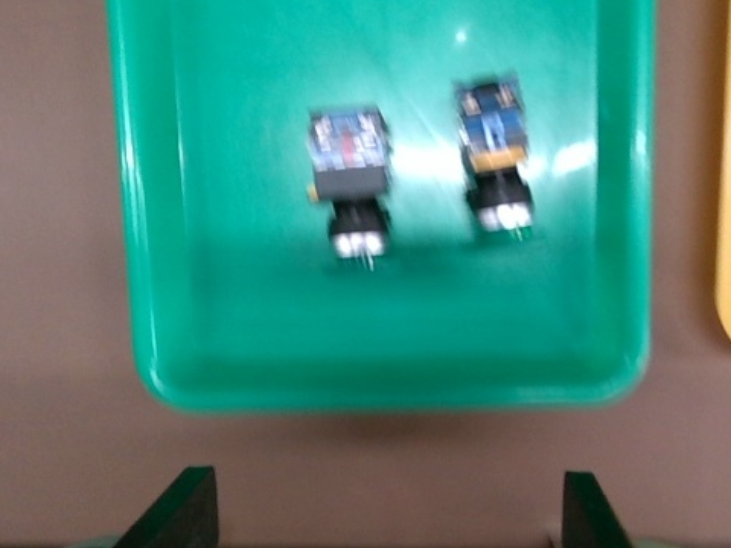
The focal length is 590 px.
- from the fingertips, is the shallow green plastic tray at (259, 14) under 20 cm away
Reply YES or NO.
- NO
